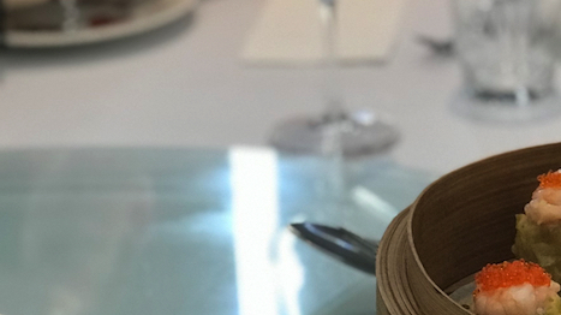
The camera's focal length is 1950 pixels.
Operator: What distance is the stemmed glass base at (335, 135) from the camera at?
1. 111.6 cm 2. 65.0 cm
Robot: 1
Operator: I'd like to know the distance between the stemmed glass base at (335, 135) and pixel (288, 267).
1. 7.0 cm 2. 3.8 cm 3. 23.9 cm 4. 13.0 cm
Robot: 3
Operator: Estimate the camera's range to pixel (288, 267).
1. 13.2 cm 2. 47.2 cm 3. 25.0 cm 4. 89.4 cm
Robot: 4
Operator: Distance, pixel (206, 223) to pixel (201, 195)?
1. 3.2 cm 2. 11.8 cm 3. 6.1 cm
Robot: 1
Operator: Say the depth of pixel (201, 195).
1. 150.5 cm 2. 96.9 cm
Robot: 2
